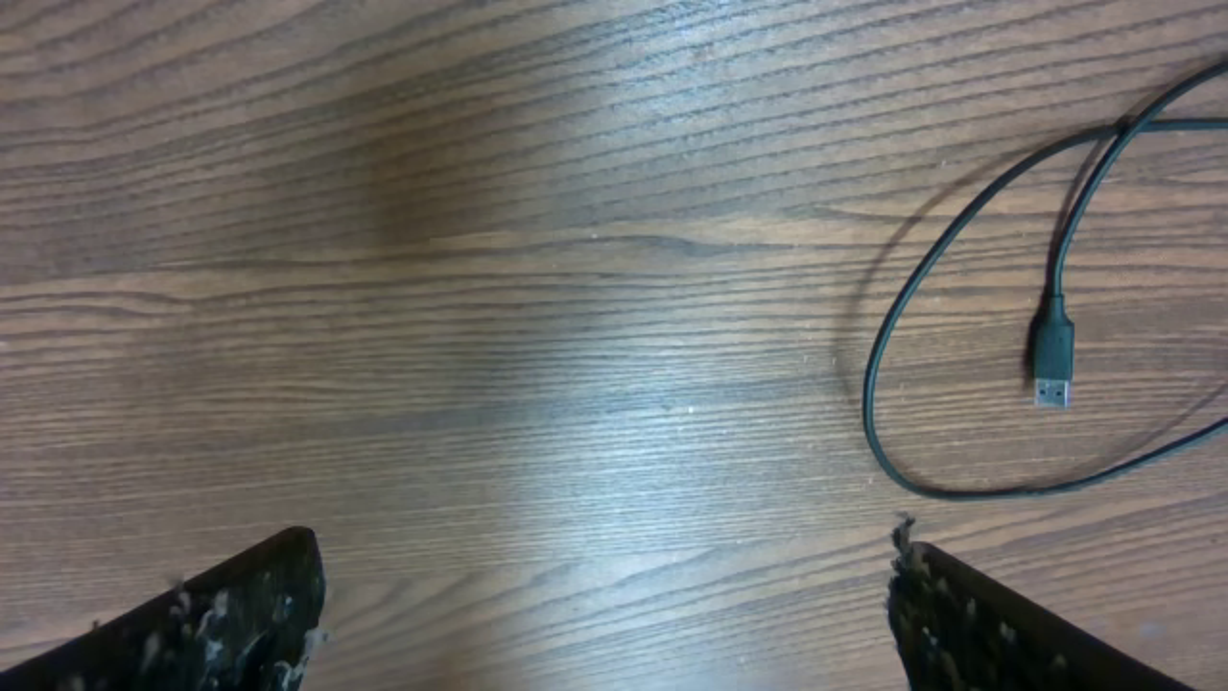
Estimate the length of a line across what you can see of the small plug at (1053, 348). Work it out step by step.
Physical size ≈ 4.9 cm
Edge pixels: (1053, 296), (1053, 405)
Size in the image = 405 − 296 = 109 px
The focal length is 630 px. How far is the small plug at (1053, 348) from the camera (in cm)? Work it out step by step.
Distance = focal length × physical size / size in the image = 630 × 4.9 / 109 = 28.3 cm
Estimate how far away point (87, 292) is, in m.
0.234
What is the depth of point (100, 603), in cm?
29.4
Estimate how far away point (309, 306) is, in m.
0.243
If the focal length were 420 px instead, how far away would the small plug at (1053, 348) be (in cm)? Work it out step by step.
Distance = focal length × physical size / size in the image = 420 × 4.9 / 109 = 18.9 cm
